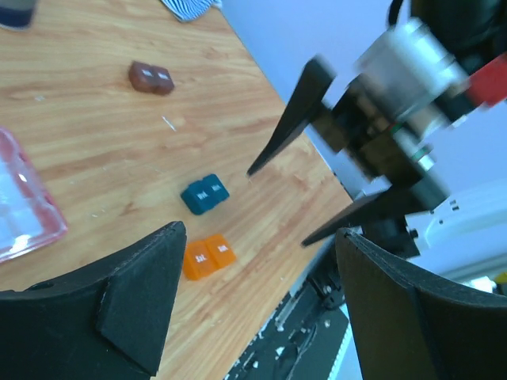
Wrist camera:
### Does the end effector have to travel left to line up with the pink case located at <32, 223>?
yep

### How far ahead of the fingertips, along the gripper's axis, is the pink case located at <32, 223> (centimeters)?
5.9

